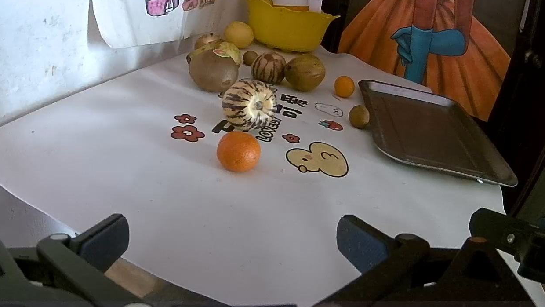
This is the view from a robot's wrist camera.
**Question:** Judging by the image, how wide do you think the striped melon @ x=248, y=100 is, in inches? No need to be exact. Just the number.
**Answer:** 2

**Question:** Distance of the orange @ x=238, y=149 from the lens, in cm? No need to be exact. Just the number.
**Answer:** 25

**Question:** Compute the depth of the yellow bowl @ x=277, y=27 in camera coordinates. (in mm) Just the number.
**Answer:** 643

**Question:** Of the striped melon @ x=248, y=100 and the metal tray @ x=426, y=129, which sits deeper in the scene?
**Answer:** metal tray

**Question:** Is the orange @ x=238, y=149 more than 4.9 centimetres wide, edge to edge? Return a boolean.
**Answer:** False

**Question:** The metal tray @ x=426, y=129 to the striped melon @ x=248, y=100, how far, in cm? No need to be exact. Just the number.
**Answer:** 30

